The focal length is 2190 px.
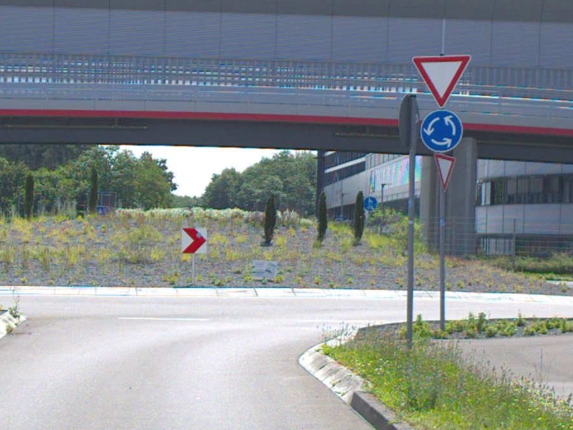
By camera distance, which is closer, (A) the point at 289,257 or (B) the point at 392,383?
(B) the point at 392,383

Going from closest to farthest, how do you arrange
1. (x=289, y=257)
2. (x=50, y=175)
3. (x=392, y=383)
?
(x=392, y=383) → (x=289, y=257) → (x=50, y=175)

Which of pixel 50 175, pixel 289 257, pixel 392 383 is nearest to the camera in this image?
pixel 392 383

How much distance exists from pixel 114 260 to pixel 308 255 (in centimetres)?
487

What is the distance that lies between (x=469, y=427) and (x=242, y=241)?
122 feet

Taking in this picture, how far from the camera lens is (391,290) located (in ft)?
143

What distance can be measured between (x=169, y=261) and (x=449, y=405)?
3050 centimetres

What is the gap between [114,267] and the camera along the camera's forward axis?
45.6m

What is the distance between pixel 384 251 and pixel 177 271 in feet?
25.7

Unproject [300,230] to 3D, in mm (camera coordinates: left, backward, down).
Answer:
(-356, -55669, 389)

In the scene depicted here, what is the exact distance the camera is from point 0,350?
25.6m

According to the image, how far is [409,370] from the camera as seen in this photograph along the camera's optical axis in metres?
20.0

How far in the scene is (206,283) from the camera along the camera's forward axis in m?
42.3

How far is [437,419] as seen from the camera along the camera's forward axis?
50.9 feet

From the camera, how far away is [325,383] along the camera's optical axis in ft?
69.8

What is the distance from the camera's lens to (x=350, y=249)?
50517mm

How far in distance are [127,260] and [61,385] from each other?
26.3 meters

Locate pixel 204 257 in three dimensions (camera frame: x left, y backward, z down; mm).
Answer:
(1765, -47456, 920)

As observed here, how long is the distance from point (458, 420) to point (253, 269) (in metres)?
30.6

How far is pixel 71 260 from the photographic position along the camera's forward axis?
153 ft

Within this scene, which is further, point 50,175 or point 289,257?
point 50,175

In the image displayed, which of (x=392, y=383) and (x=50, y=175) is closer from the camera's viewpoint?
(x=392, y=383)

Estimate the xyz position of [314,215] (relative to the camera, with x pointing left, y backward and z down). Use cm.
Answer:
(-72, -5746, 2)
